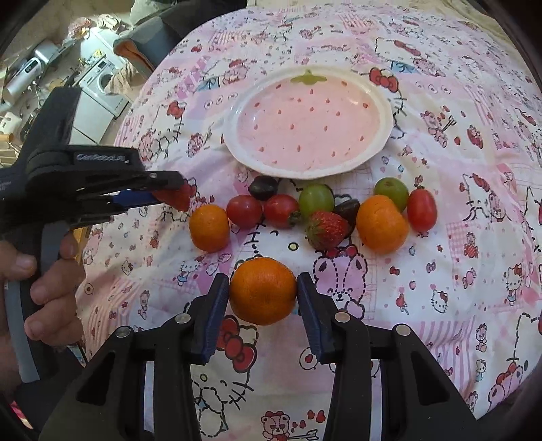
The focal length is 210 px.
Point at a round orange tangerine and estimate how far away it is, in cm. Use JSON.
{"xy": [263, 290], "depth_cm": 11.0}
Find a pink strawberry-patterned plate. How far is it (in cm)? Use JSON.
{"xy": [379, 142], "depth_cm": 16.7}
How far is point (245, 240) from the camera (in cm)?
18.9
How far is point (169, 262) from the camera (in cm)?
20.8
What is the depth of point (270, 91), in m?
0.253
